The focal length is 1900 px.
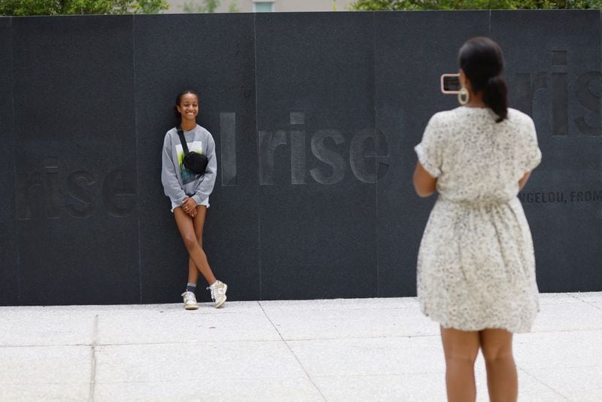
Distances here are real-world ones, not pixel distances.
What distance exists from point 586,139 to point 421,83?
171 centimetres

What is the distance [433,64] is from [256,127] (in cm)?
178

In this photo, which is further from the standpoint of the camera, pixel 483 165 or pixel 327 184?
pixel 327 184

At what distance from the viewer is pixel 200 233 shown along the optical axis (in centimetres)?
1697

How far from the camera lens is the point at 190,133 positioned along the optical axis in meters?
16.9

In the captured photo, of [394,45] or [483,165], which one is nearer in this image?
[483,165]

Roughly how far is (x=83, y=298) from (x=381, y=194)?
293 cm

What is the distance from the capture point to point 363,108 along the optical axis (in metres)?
17.7

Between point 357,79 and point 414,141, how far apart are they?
0.80 metres

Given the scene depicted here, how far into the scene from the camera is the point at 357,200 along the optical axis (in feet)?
58.1

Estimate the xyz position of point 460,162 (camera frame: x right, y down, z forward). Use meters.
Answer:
(0.69, -0.17, 8.27)

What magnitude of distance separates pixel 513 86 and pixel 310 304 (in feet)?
9.35

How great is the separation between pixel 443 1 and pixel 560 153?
23138 mm

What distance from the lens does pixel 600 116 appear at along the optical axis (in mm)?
18156

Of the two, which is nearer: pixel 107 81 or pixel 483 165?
pixel 483 165

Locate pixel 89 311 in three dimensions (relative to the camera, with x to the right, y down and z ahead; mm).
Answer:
(-1876, 976, 16859)

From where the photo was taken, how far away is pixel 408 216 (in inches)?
703

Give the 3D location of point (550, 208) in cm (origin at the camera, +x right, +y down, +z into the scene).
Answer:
(237, 8, 1811)

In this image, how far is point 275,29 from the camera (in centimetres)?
1744

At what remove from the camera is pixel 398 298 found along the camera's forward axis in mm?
17891

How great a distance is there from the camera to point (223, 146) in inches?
688
